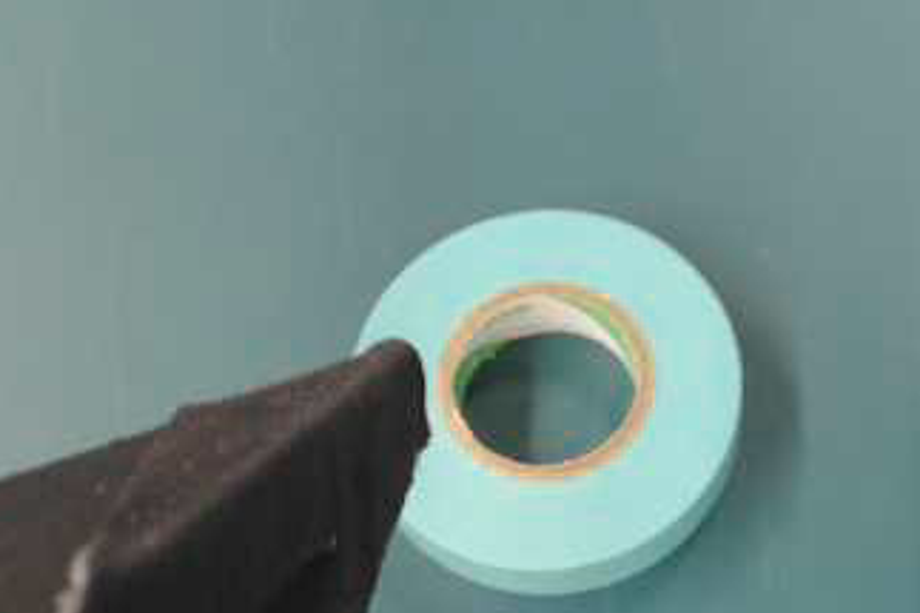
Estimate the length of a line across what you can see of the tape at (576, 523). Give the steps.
Actual span ~ 5.4 cm
Opposite edges: (518, 216), (604, 582)
Span in pixels = sqrt((604 - 518)**2 + (582 - 216)**2) = 376 px
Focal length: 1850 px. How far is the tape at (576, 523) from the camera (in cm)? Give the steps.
Distance = focal length * actual span / span in pixels = 1850 * 5.4 / 376 = 26.6 cm
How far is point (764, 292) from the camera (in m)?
0.271
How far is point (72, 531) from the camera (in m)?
0.102
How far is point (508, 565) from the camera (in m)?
0.242
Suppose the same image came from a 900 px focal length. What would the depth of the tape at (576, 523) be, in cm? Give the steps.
Distance = focal length * actual span / span in pixels = 900 * 5.4 / 376 = 12.9 cm
